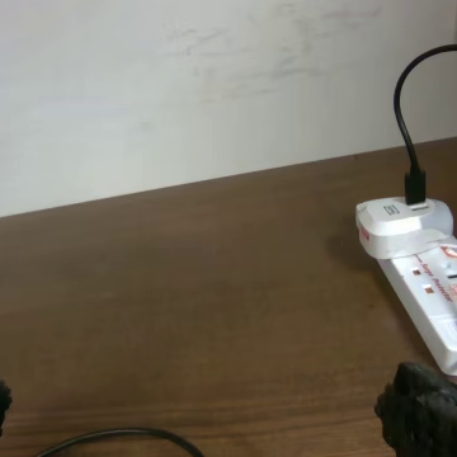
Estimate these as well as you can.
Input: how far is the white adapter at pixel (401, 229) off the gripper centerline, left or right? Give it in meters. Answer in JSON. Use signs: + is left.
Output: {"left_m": -0.16}
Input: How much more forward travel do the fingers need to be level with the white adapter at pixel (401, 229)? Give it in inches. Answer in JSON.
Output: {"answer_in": 9}
